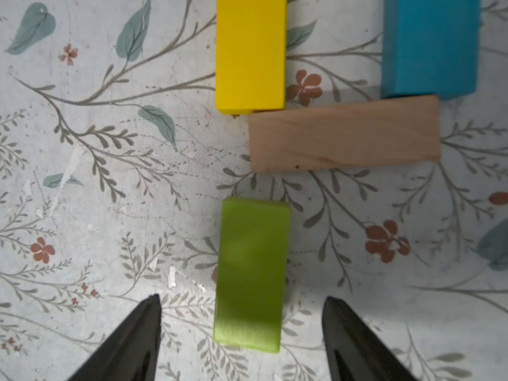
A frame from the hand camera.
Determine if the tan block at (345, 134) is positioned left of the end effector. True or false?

false

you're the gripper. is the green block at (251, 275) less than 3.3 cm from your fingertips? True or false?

true

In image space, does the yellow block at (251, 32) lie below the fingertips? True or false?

False.

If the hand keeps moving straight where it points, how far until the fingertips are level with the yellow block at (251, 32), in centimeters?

Still 5.7 cm.

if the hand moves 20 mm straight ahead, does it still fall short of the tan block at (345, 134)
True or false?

true

